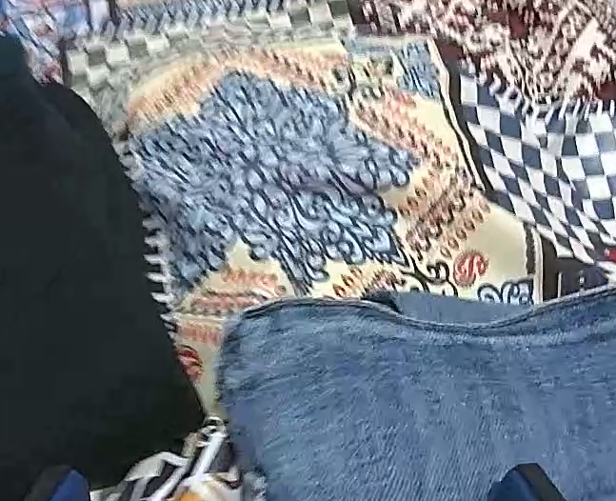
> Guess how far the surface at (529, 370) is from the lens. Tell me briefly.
About 14.3 centimetres from the camera.
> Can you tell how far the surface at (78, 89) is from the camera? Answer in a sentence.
The camera is 38.0 centimetres from the surface at (78, 89).
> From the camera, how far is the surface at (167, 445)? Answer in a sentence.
That's 15.9 centimetres.
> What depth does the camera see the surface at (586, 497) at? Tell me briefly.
Maybe 11.9 centimetres.
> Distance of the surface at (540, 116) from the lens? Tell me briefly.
Estimated at 35.2 centimetres.
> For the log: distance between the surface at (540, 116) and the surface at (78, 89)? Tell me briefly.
approx 31.3 centimetres
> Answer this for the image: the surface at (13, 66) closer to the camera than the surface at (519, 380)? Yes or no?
No
